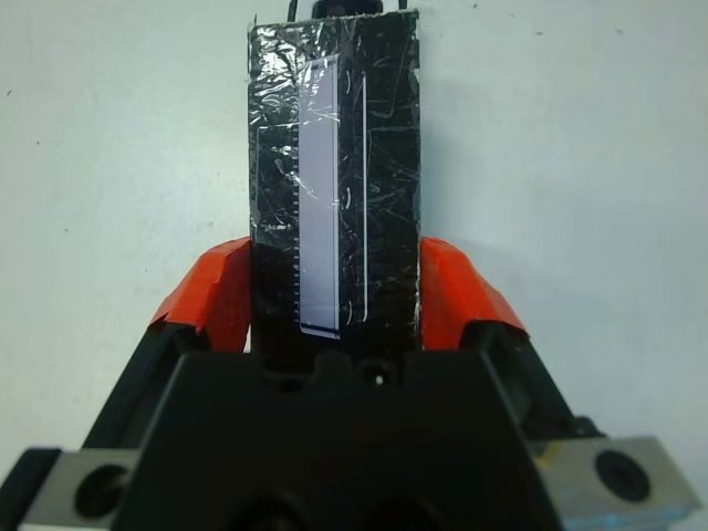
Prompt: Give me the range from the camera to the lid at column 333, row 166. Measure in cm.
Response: About 11.2 centimeters.

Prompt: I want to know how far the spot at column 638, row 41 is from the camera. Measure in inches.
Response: About 5.8 inches.

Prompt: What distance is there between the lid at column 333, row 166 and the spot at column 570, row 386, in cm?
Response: About 11.9 centimeters.

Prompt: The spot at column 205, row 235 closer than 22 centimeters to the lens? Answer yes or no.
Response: Yes.

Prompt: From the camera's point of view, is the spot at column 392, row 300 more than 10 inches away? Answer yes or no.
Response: No.

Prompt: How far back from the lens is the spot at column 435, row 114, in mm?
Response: About 143 millimeters.

